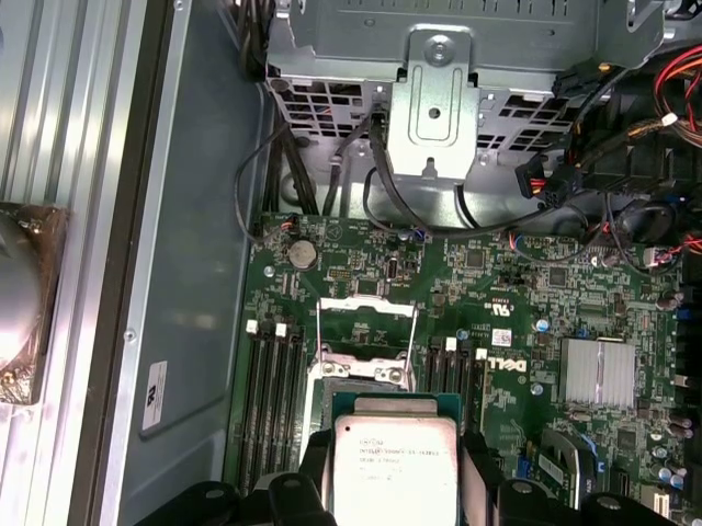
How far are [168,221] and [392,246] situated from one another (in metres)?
0.17

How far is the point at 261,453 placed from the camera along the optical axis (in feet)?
1.00

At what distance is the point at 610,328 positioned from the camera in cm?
29.8

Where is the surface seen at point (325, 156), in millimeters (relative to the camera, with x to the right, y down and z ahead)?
(-18, -90, 340)

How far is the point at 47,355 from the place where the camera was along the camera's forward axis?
346 mm

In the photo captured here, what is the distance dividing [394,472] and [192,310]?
13.8 cm

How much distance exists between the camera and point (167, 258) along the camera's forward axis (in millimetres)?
186

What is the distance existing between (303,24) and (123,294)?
0.15 metres

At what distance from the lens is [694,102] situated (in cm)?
22.3

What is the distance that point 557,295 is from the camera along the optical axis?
0.994 feet

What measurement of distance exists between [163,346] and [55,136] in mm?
271

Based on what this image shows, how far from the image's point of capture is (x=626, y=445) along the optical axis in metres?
0.29

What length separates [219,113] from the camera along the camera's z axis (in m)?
0.24

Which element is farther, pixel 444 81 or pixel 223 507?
pixel 444 81

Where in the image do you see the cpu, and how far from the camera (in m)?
(396, 466), 0.146 m

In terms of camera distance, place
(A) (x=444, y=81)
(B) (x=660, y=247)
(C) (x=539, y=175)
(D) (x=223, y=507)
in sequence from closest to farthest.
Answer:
(D) (x=223, y=507) < (A) (x=444, y=81) < (C) (x=539, y=175) < (B) (x=660, y=247)

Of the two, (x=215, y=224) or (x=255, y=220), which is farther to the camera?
(x=255, y=220)

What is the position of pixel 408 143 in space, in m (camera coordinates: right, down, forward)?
(0.032, -0.070, 0.236)
